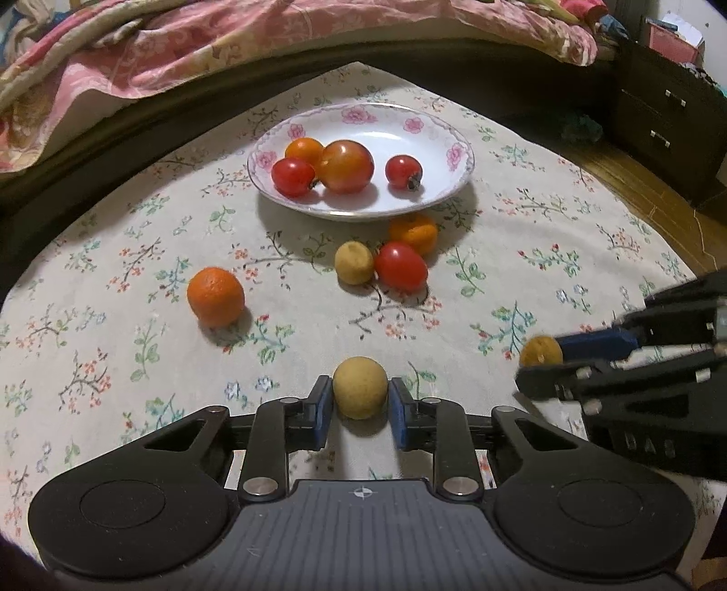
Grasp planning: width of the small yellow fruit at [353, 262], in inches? 1.0in.
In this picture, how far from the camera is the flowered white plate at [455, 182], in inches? 9.3in.
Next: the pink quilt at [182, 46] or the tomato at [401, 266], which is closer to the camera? The tomato.
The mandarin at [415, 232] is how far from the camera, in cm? 21.4cm.
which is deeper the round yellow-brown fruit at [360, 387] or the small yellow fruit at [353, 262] The small yellow fruit.
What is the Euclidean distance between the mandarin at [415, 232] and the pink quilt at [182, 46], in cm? 31.9cm.
